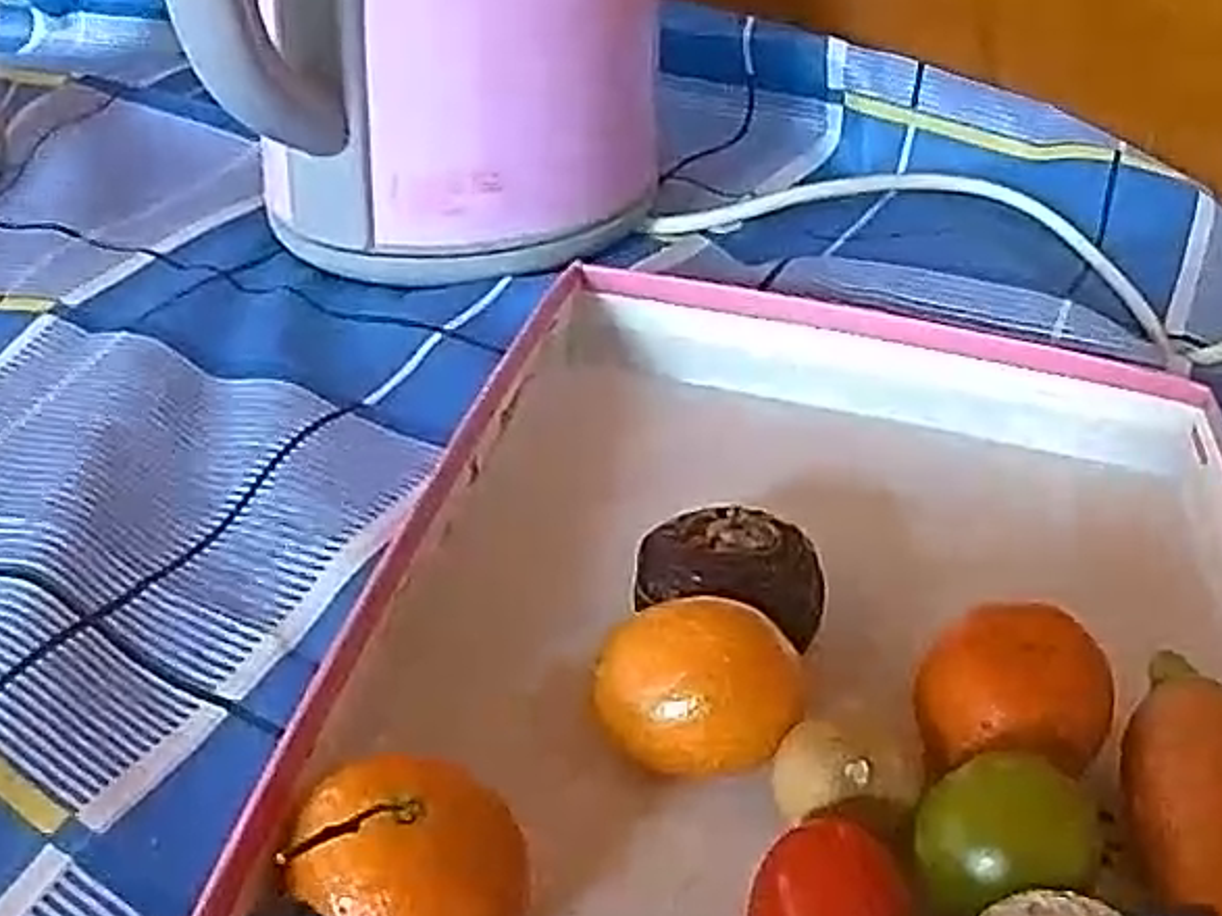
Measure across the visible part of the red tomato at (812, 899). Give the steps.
True size ≈ 2.7 cm
Edge pixels: (748, 899), (910, 899)
Size in the image = 910 - 748 = 162 px
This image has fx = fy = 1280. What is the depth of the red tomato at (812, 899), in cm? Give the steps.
Depth = focal length · true size / size in the image = 1280 · 2.7 / 162 = 21.3 cm
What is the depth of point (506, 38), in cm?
36.6
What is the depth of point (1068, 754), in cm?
23.2
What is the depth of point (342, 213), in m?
0.389
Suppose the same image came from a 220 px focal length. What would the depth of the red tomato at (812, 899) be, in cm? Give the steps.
Depth = focal length · true size / size in the image = 220 · 2.7 / 162 = 3.7 cm
